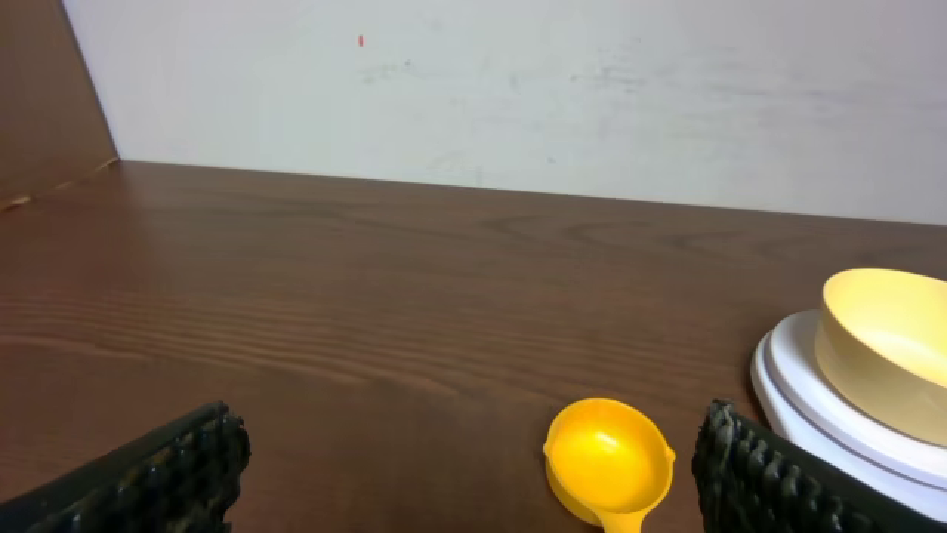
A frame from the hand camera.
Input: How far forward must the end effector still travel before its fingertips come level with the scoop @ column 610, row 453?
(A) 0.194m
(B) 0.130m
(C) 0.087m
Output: B
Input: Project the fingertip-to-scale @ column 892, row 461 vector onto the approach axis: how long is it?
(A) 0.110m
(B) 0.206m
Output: A
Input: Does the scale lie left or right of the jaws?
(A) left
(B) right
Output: B
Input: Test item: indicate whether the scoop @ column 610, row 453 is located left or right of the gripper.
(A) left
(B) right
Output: B
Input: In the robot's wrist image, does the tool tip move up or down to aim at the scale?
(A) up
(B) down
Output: B
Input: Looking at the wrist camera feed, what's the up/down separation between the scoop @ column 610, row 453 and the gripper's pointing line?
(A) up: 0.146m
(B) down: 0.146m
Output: B
